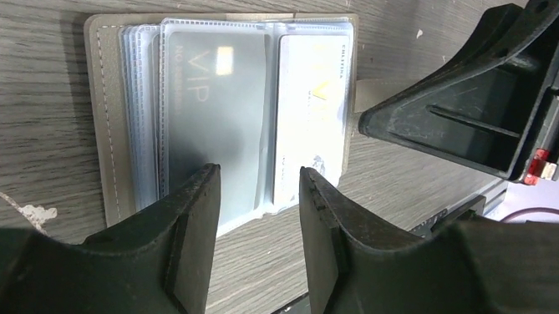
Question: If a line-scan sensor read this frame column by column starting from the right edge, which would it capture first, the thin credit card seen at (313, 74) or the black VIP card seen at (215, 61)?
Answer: the thin credit card

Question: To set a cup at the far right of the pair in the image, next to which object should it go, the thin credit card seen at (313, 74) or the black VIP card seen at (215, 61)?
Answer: the thin credit card

